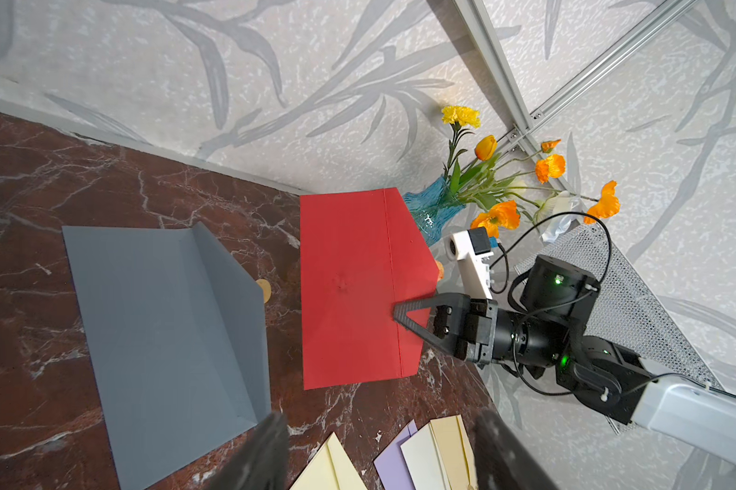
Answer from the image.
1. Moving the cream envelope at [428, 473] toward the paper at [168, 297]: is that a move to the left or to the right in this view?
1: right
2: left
2
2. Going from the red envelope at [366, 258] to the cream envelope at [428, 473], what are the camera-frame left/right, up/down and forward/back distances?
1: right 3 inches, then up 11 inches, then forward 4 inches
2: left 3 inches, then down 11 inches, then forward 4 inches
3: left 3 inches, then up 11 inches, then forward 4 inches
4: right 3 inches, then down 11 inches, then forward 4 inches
4
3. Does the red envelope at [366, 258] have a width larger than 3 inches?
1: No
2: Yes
2
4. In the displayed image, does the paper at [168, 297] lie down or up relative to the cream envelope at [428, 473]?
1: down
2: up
2
